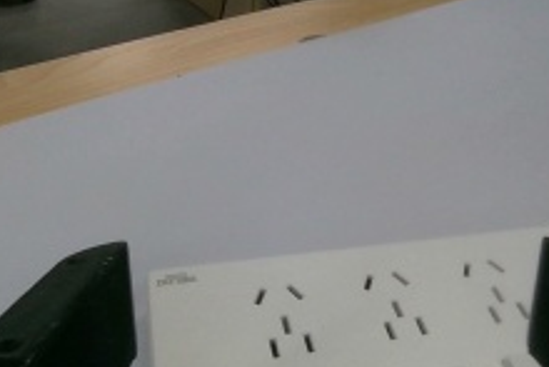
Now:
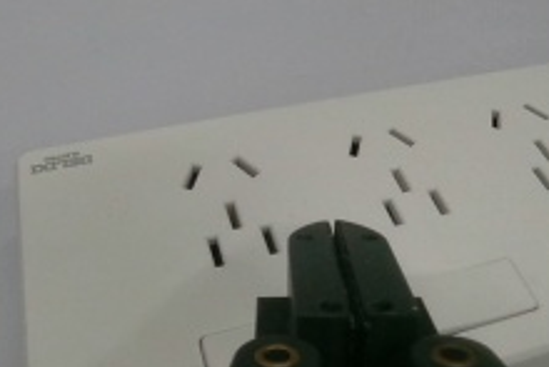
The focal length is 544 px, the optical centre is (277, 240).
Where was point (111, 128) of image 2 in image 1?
[198, 250]
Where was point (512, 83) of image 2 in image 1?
[481, 244]
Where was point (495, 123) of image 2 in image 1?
[466, 273]
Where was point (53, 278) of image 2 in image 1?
[172, 356]
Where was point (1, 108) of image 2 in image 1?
[122, 230]
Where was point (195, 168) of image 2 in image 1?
[262, 290]
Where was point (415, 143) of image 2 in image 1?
[409, 283]
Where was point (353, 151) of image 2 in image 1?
[366, 286]
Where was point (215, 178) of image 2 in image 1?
[275, 298]
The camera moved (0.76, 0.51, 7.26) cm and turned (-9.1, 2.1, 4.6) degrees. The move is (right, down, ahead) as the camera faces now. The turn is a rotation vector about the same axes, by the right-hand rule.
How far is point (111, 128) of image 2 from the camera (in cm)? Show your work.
In image 1: (198, 250)
Lens distortion: small
With the camera's turn undone = (198, 250) rotated by (9.1, -2.1, -4.6) degrees = (174, 170)
Shift in x = 174 - 111 = 63 px
Pixels from centre = 174 - 277 = -103 px
Depth = (focal length × move right - pixels from centre × move ahead) / shift = (544 × 0.76 - (-103) × 7.26) / 63 = (413.44 - (-747.78)) / 63 = 1161.22 / 63 = 18.4 cm
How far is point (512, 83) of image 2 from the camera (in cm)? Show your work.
In image 1: (481, 244)
Lens distortion: small
With the camera's turn undone = (481, 244) rotated by (9.1, -2.1, -4.6) degrees = (457, 142)
Shift in y = 142 - 83 = 59 px
Pixels from centre = 142 - 240 = -98 px
Depth = (focal length × move down - pixels from centre × move ahead) / shift = (544 × 0.51 - (-98) × 7.26) / 59 = (277.44 - (-711.48)) / 59 = 988.92 / 59 = 16.8 cm
